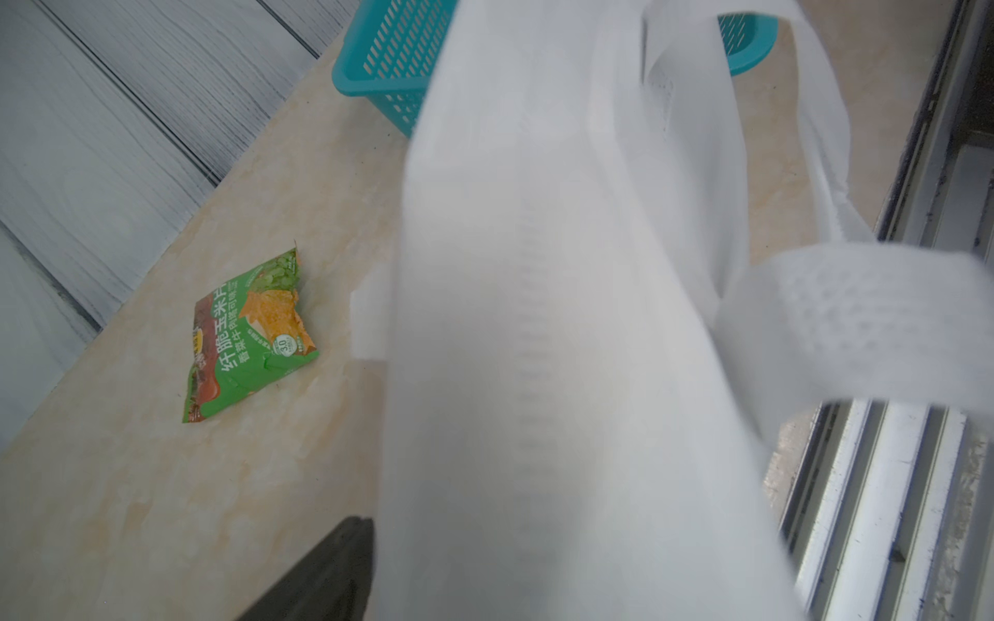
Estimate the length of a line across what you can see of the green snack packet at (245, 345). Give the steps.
Real size ≈ 10.6 cm
Endpoints: (215, 290), (266, 384)
Size in the image = √((266 - 215)² + (384 - 290)²) = 107 px
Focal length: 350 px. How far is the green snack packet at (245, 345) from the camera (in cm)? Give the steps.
Distance = focal length · real size / size in the image = 350 · 10.6 / 107 = 34.7 cm
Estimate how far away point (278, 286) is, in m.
0.331
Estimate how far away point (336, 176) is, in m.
0.418
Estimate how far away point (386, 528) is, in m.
0.067
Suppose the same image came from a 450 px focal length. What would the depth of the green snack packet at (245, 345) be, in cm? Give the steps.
Distance = focal length · real size / size in the image = 450 · 10.6 / 107 = 44.6 cm
